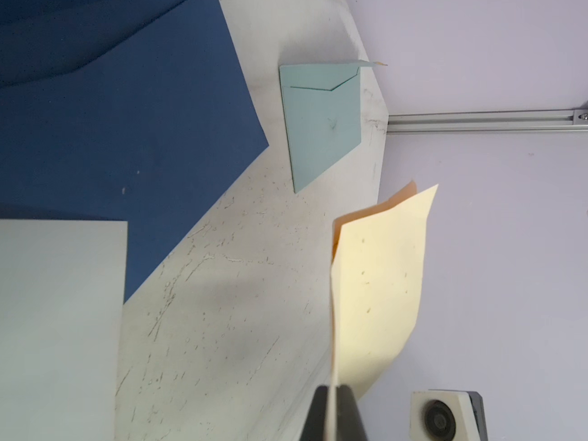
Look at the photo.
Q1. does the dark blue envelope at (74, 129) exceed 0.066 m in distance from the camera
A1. Yes.

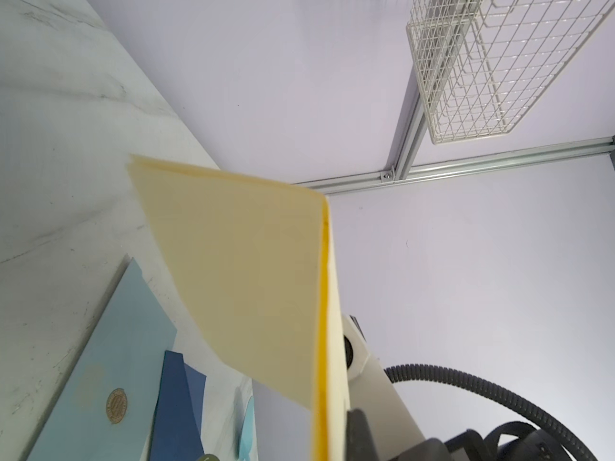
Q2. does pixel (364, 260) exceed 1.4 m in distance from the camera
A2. No.

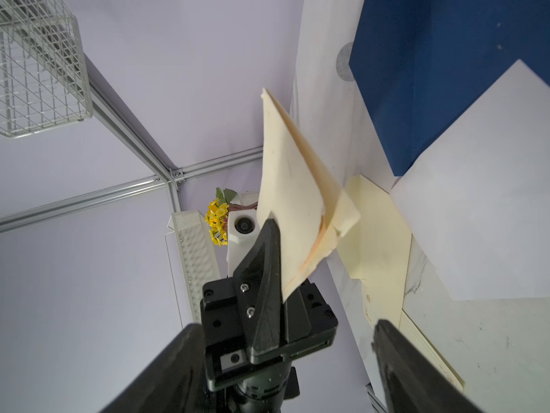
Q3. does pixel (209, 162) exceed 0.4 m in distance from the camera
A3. Yes.

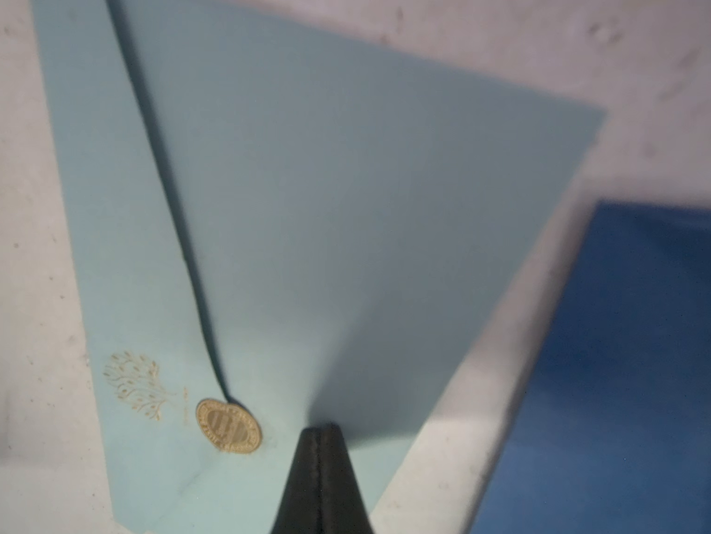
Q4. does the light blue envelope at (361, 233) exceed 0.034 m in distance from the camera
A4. Yes.

